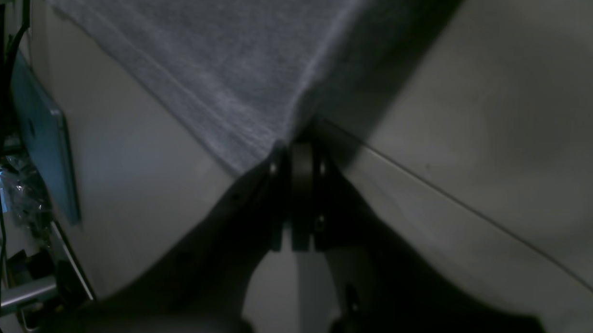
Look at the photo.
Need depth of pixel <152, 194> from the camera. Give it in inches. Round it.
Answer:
Maybe 7 inches.
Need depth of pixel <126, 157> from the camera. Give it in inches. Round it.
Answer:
Maybe 8 inches.
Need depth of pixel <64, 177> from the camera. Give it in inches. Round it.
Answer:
Maybe 11 inches.
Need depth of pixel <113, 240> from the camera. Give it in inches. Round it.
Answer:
Maybe 10 inches.
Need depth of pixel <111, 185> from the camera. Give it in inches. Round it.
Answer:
Maybe 9 inches.
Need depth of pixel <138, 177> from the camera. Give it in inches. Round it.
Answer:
Maybe 8 inches.
